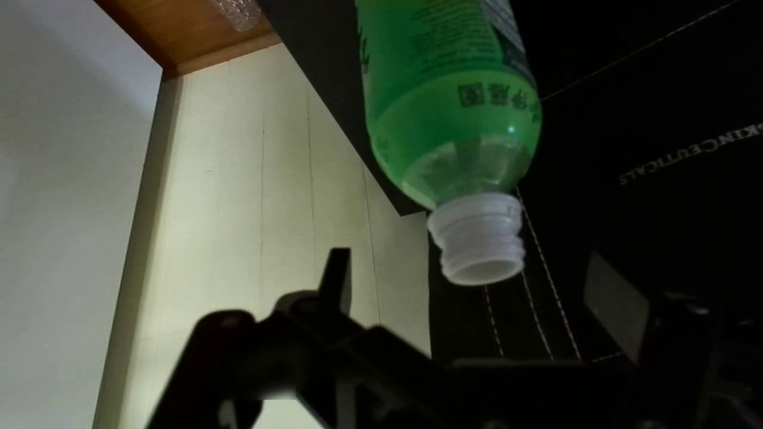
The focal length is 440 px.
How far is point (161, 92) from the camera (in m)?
0.839
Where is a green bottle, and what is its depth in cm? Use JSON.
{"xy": [453, 102], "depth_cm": 13.7}
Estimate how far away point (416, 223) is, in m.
0.557
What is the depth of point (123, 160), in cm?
69.5
